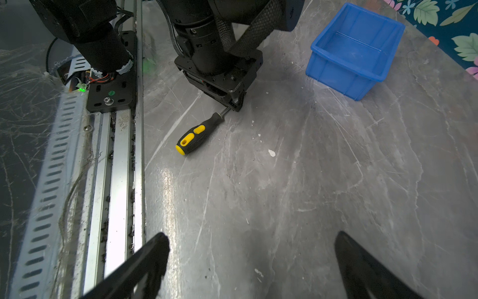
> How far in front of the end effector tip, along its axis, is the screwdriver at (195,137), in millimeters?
167
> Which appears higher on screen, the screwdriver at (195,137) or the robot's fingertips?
the screwdriver at (195,137)
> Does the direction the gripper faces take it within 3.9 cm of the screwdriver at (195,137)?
nope
